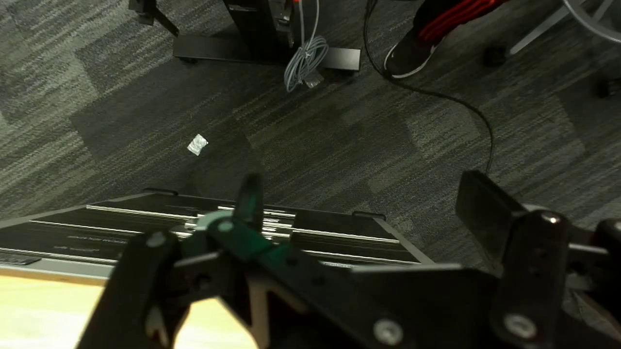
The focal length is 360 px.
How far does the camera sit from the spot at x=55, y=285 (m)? 0.38 m.
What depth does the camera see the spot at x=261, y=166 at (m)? That's 1.26 m.
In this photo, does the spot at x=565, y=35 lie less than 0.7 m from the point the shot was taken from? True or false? False
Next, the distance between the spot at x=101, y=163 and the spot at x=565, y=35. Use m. Straight line: 1.67 m.
